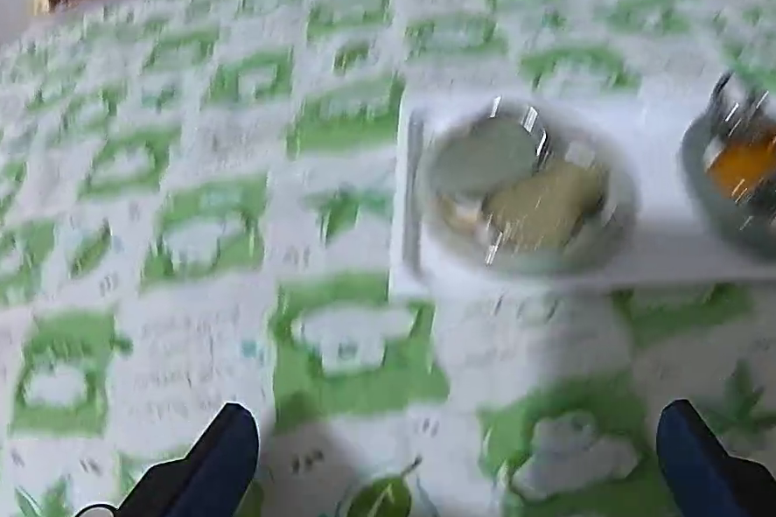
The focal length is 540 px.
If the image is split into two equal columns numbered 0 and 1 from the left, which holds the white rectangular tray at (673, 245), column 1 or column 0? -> Column 1.
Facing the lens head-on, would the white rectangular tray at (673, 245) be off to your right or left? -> Left.
